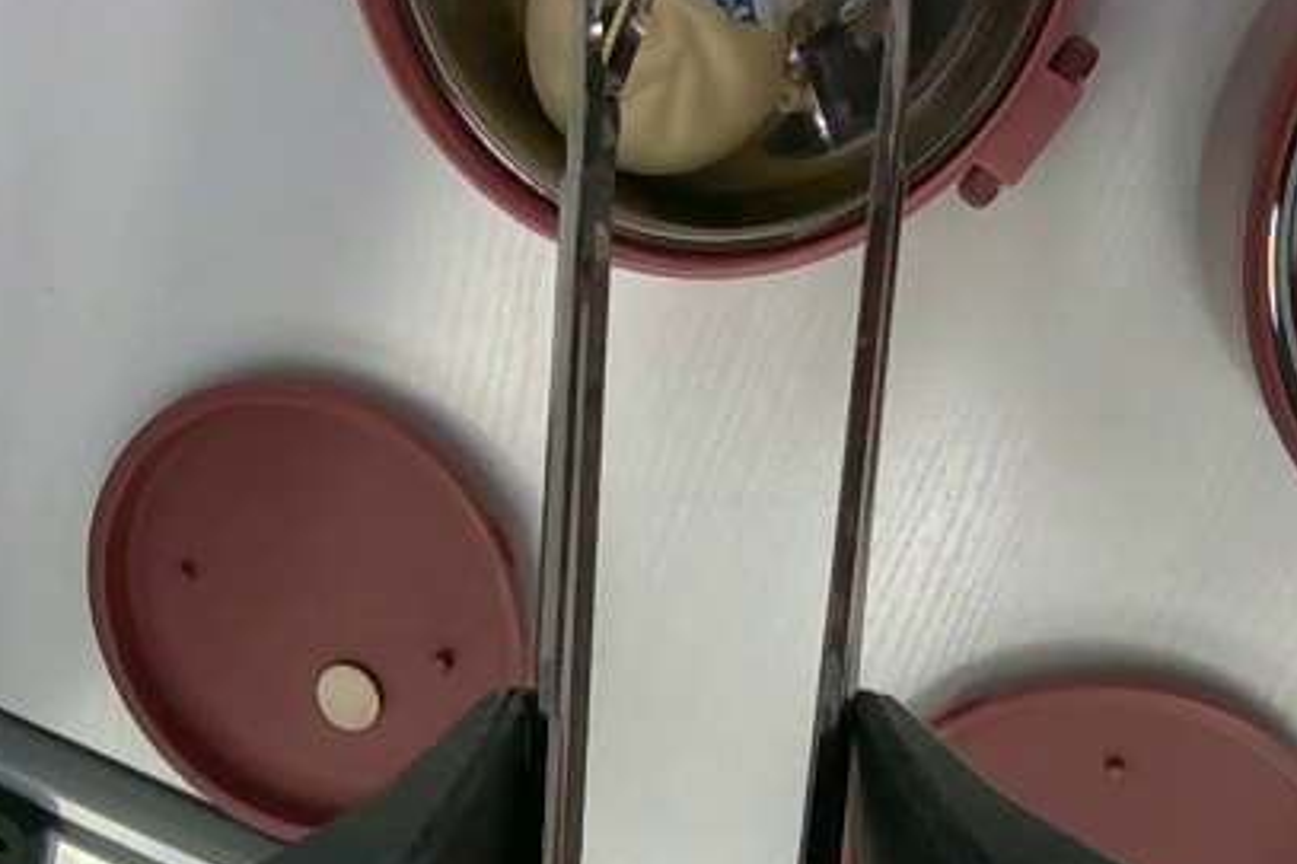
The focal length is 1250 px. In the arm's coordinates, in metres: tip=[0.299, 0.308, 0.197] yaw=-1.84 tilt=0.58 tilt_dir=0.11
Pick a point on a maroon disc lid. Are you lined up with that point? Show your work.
Maroon disc lid: pixel (304, 597)
Going straight down, the gripper lands at: (869, 398)
Error right in the picture ≈ -0.166 m
Error up in the picture ≈ -0.065 m
Picture right, in the arm's axes = (cos(yaw), sin(yaw)) = (cos(-1.84), sin(-1.84)) = (-0.266, -0.964)
Picture up, in the arm's axes = (-sin(yaw), cos(yaw)) = (0.964, -0.266)
Move = error right · picture right + error up · picture up = -0.166 · (-0.266, -0.964) + (-0.065) · (0.964, -0.266) = (-0.019, 0.177) m
New position = tip + move = (0.299, 0.308) + (-0.019, 0.177) = (0.280, 0.485) m
Length of the move = √((-0.019)² + 0.177²) = 0.178 m
Lined up (within 0.02 m)? 0.178 ≥ 0.02, so no
